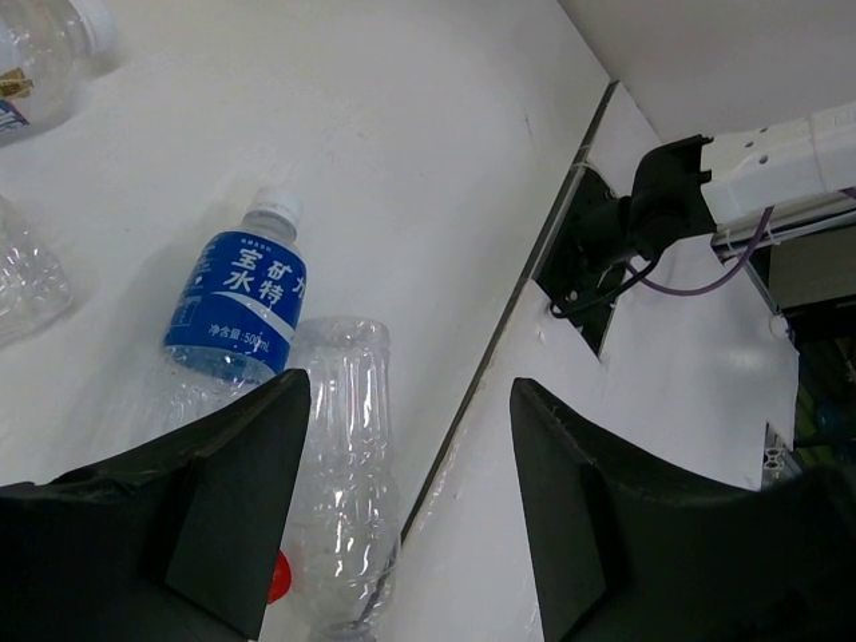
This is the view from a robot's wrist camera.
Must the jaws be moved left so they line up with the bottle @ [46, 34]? yes
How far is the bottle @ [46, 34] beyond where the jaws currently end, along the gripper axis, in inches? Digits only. 7.2
